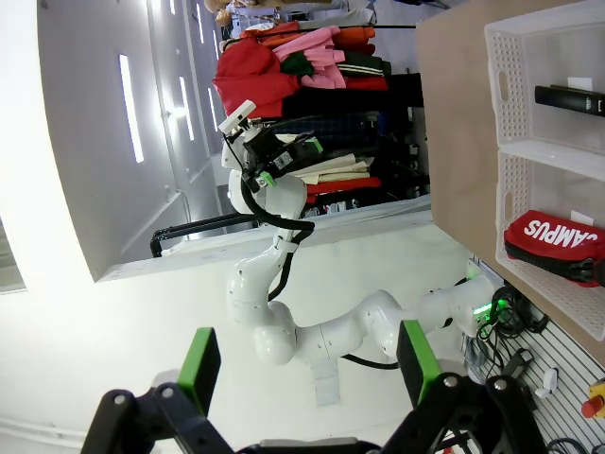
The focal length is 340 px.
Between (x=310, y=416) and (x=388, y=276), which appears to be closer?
(x=388, y=276)

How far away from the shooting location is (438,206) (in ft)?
3.119

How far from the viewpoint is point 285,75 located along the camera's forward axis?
161.3 cm

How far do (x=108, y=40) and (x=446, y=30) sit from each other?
2889mm

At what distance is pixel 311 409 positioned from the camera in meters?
2.382

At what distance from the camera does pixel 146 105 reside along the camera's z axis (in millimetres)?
3239

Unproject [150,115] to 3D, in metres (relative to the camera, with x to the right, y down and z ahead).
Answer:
(-1.676, -1.267, 3.357)

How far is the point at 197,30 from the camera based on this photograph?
17.443 ft

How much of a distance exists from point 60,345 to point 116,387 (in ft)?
1.759

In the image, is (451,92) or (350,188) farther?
(350,188)

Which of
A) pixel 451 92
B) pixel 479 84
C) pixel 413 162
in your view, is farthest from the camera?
pixel 413 162

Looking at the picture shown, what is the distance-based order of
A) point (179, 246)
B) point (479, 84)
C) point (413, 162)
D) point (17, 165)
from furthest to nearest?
point (413, 162) > point (179, 246) > point (17, 165) > point (479, 84)

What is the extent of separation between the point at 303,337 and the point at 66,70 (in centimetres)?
224.1

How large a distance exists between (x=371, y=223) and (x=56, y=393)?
9.668ft

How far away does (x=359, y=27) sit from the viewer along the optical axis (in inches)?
65.08

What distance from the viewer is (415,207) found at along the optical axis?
2323 mm

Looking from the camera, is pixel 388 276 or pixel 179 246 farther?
pixel 179 246

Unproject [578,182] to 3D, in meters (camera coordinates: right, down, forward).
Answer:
(0.423, -0.077, 0.406)

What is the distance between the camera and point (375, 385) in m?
2.357

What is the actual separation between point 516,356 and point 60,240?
7.649ft

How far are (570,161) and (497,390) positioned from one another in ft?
1.404

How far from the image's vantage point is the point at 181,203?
12.954ft

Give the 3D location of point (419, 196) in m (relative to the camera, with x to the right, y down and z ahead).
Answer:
(0.935, -0.289, 2.680)
